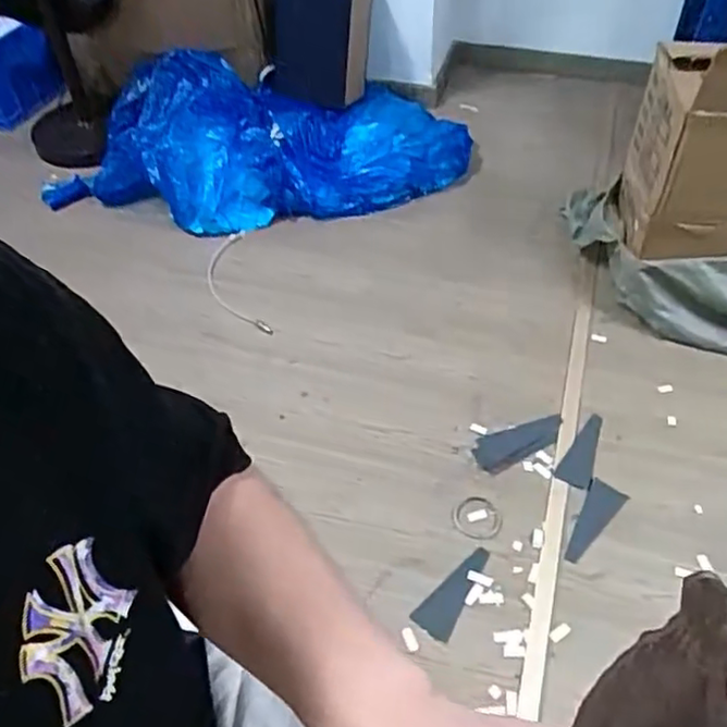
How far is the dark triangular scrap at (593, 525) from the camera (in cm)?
130.4
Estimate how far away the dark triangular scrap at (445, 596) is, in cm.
122.5
